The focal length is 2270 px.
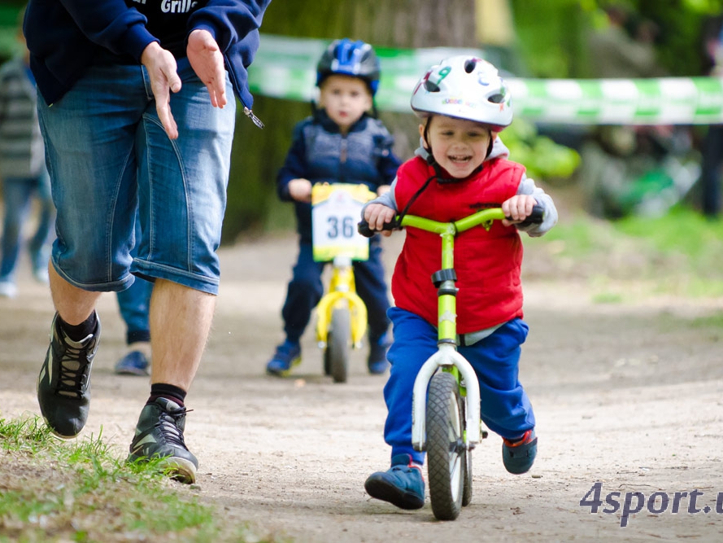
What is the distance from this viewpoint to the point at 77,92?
7.85 metres

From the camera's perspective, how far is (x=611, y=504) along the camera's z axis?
7.56 metres

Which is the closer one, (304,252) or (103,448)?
(103,448)

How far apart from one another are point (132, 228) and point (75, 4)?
1.00m

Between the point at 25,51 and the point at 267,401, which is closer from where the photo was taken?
the point at 267,401

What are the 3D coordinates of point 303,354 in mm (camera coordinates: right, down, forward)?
(-399, 573, 15651)

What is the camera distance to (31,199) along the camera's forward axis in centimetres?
2036

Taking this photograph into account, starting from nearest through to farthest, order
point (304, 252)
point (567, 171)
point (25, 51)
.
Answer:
1. point (304, 252)
2. point (25, 51)
3. point (567, 171)

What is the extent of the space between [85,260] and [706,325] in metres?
9.05

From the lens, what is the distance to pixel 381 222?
7.70 m

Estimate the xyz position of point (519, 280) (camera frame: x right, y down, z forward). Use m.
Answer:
(0.55, 0.03, 7.95)

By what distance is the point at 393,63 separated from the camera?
21717 millimetres

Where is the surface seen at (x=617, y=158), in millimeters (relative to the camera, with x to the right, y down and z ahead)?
(3644, -1608, 32229)

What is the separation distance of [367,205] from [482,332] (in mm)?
609

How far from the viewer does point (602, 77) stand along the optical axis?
3919cm

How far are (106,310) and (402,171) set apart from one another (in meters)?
10.8

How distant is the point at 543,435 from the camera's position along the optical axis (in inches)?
405

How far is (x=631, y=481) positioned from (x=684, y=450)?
3.81 ft

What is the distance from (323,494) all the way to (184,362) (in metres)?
0.66

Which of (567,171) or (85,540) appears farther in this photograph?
(567,171)

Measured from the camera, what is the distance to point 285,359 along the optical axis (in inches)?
532

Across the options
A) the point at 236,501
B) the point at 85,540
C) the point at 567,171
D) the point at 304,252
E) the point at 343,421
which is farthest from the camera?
the point at 567,171

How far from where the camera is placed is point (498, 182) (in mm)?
7771
